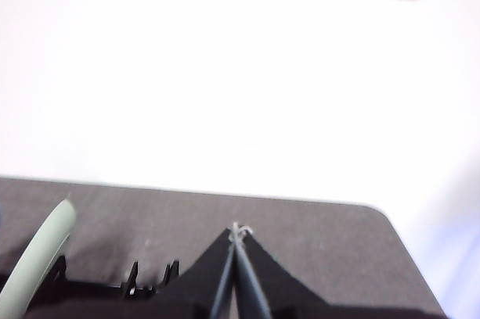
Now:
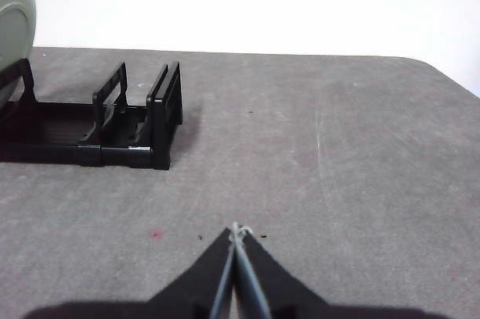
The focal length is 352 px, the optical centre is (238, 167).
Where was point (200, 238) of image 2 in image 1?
out of view
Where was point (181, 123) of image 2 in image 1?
hidden
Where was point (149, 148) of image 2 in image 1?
out of view
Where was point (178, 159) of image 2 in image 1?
out of view
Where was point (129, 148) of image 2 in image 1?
out of view
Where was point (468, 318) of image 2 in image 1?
out of view
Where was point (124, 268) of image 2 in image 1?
out of view
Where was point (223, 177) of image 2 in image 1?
out of view
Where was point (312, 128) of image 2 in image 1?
hidden
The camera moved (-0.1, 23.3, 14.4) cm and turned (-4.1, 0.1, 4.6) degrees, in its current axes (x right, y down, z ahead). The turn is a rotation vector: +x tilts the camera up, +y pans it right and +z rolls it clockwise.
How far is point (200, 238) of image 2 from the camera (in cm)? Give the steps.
Match in image 1: out of view, so can't triangulate
Depth ≈ 28.8 cm
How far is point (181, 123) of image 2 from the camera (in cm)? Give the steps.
Match in image 1: hidden, so can't triangulate
Depth ≈ 45.3 cm
